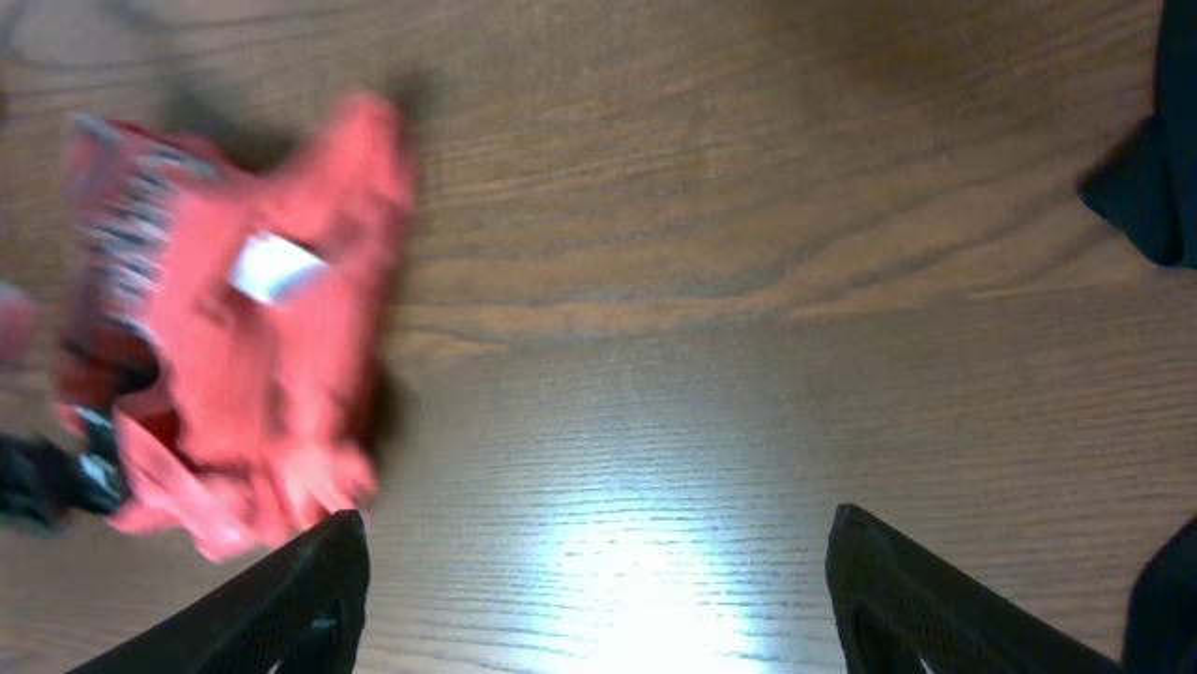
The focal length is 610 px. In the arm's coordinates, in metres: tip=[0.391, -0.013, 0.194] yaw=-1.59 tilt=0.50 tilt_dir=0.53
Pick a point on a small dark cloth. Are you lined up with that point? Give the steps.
Small dark cloth: at (1141, 190)
Where the gripper would land: (712, 405)
Offset right in the picture ≈ 0.166 m
Offset up in the picture ≈ 0.091 m
Picture right, in the arm's axes = (cos(yaw), sin(yaw)) = (cos(-1.59), sin(-1.59)) = (-0.019, -1.000)
Picture up, in the arm's axes = (-sin(yaw), cos(yaw)) = (1.000, -0.019)
Move = offset right × picture right + offset up × picture up = 0.166 × (-0.019, -1.000) + 0.091 × (1.000, -0.019) = (0.088, -0.168) m
Target = tip + move = (0.391, -0.013) + (0.088, -0.168) = (0.479, -0.181) m
Length of the move = √(0.088² + (-0.168)²) = 0.190 m
Lined up (within 0.02 m)? 0.190 ≥ 0.02, so no
